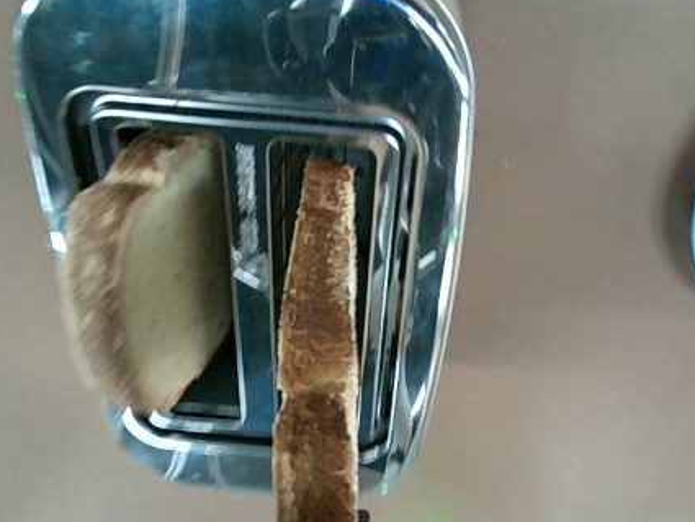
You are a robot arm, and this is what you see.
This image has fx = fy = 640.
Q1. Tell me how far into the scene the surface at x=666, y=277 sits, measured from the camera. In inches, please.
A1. 17.0 in

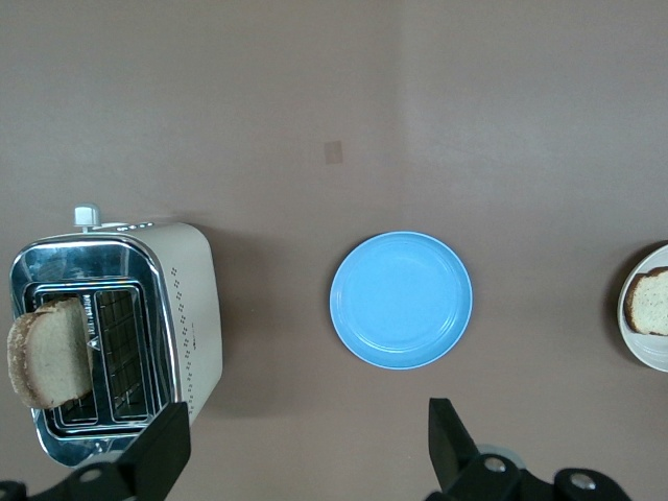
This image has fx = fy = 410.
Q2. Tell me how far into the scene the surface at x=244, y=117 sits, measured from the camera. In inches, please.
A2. 21.3 in

